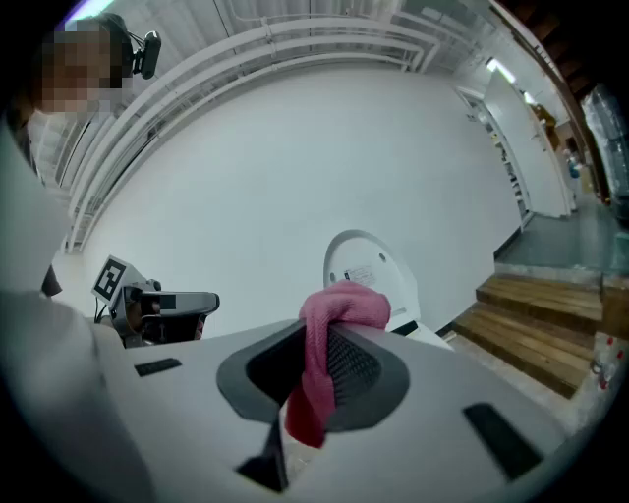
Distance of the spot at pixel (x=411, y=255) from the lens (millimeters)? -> 833 mm
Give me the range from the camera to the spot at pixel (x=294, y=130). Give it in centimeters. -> 86.6 cm
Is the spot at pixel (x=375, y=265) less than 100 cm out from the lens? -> yes
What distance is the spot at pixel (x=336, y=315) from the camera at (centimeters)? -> 9.9 cm
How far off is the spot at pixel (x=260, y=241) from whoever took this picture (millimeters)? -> 851 mm
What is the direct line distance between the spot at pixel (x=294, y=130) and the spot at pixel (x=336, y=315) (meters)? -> 1.174 m
